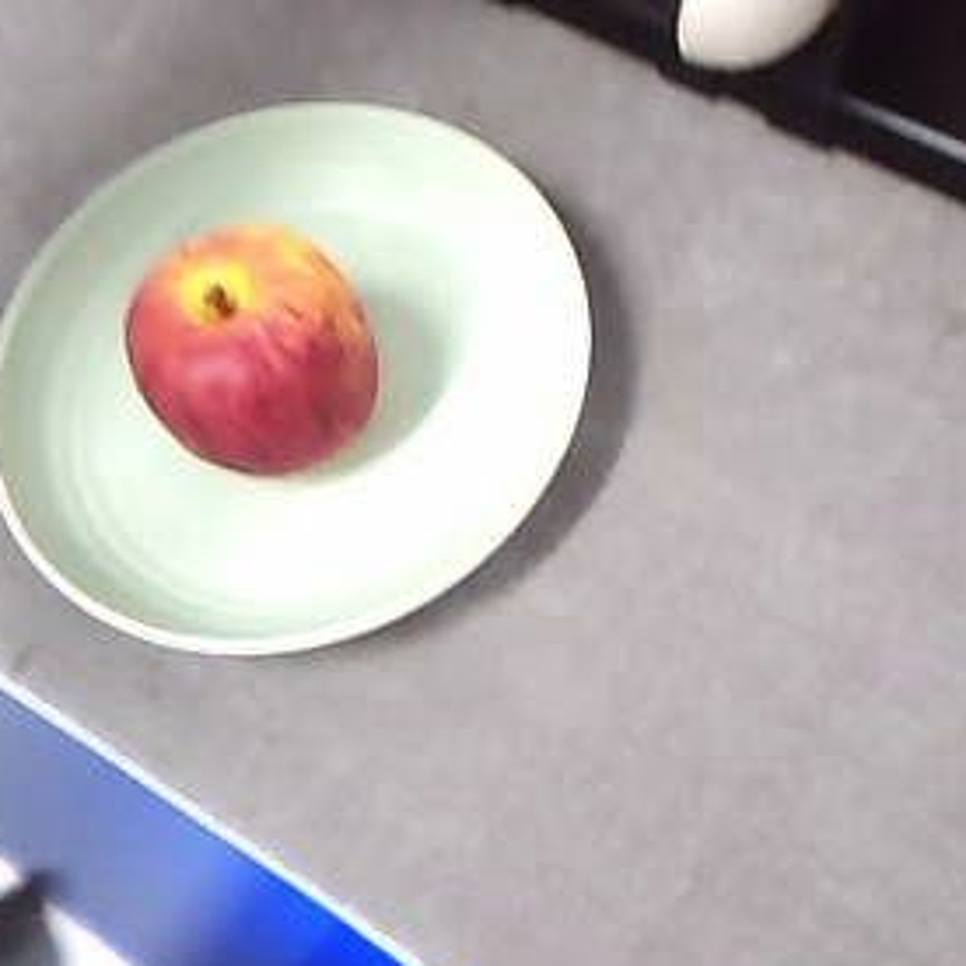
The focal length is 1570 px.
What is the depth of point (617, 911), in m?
0.447
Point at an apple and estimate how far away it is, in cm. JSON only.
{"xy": [243, 327], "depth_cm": 45.7}
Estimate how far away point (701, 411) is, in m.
0.503
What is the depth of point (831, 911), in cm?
43.9
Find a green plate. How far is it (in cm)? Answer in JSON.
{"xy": [190, 554], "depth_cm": 50.4}
